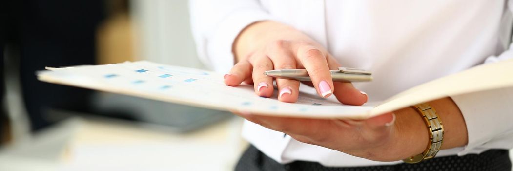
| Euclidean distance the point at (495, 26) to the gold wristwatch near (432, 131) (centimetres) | 19.8 |
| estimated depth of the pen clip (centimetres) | 83.6 |
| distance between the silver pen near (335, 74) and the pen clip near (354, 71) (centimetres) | 2.5 |
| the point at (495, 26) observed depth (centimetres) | 95.9 |
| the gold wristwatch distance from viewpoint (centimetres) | 85.5 |
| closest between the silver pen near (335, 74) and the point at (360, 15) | silver pen near (335, 74) |
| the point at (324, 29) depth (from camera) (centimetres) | 99.6 |
